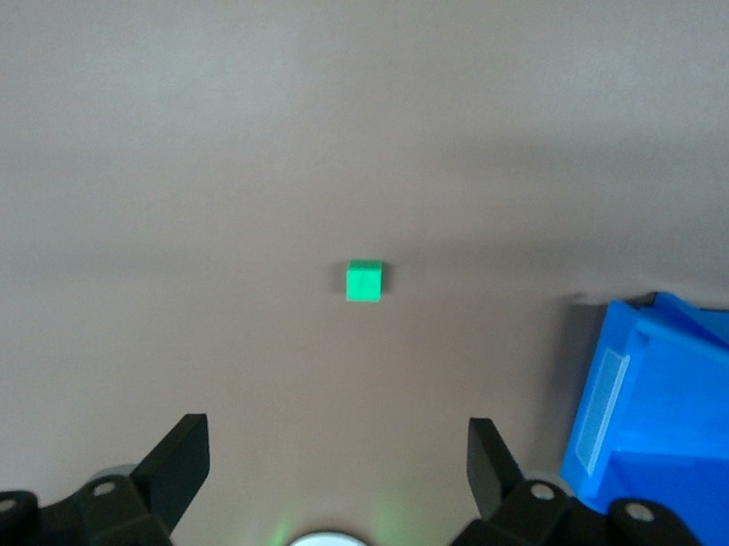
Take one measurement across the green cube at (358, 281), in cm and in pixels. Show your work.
Physical span ≈ 3.7 cm
Opposite edges: (345, 281), (382, 281)
Span in the image = 382 - 345 = 37 px
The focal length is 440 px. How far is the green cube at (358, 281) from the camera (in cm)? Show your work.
Depth = focal length × physical span / span in the image = 440 × 3.7 / 37 = 44.0 cm
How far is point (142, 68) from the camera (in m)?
0.412
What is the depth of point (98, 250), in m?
0.477
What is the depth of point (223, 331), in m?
0.506
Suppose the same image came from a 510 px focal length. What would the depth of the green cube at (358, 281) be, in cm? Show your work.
Depth = focal length × physical span / span in the image = 510 × 3.7 / 37 = 51.0 cm
